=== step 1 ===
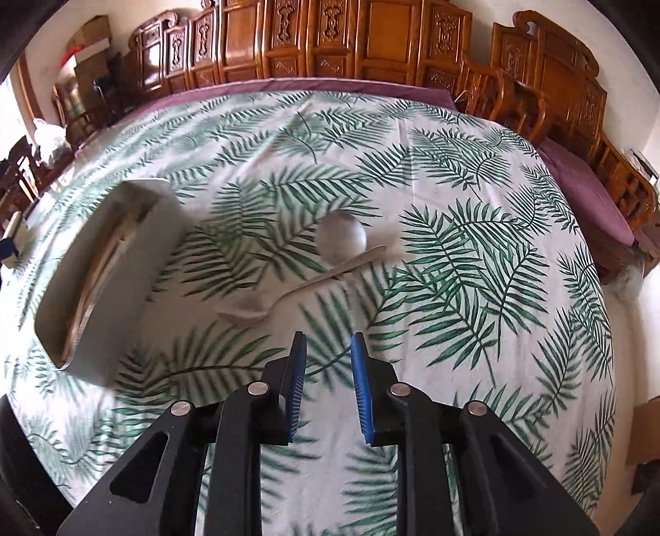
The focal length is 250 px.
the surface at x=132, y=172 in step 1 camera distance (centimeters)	32.2
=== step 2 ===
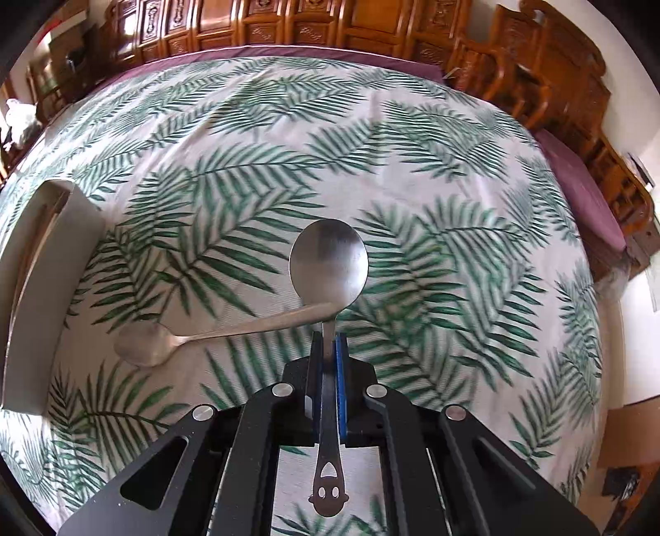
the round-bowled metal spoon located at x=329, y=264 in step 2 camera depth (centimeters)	13.5
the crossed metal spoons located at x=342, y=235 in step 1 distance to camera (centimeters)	20.8
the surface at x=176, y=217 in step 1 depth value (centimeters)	21.4
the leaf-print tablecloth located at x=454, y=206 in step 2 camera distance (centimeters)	19.5
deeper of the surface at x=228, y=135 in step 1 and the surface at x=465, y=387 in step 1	surface at x=228, y=135 in step 1
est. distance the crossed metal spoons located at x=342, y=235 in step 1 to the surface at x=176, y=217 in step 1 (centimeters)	16.3
